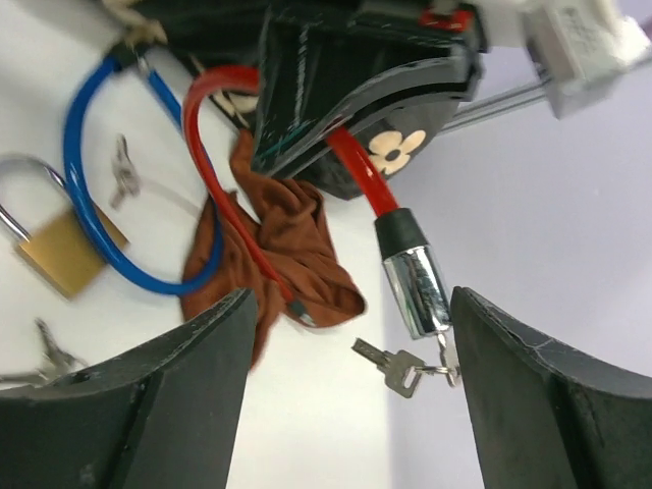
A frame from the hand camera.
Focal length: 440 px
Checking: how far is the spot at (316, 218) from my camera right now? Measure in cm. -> 63 centimeters from the camera.
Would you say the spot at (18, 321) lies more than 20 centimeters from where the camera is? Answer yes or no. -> Yes.
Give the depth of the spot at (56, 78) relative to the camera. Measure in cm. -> Maybe 37 centimeters.
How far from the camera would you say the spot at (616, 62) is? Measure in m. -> About 0.15 meters from the camera.
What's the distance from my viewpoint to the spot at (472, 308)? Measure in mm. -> Roughly 121 millimeters.
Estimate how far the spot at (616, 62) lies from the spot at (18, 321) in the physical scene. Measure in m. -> Estimated: 0.37 meters.
